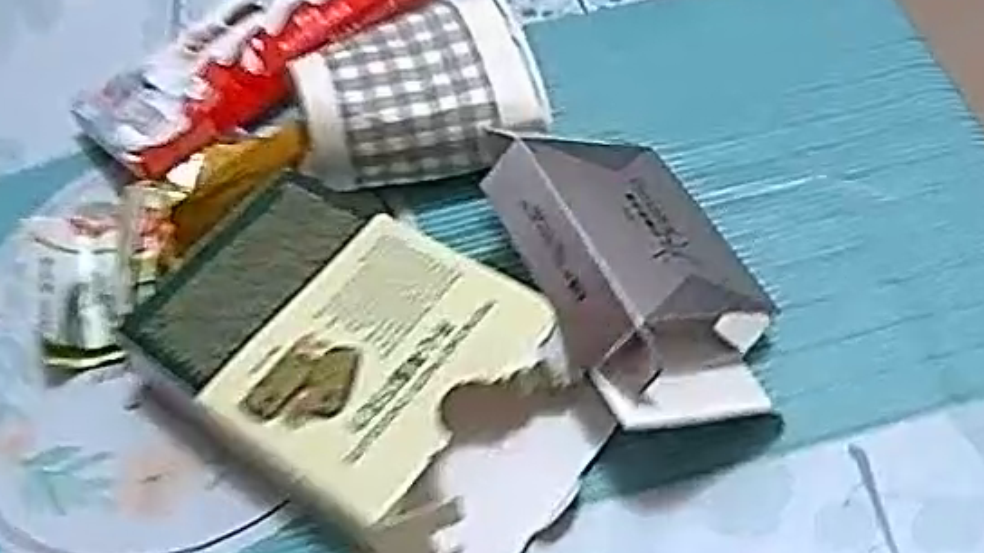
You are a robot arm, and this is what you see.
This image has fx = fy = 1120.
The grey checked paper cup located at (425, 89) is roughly 0.090m across.
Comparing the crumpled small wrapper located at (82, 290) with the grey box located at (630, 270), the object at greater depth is the crumpled small wrapper.
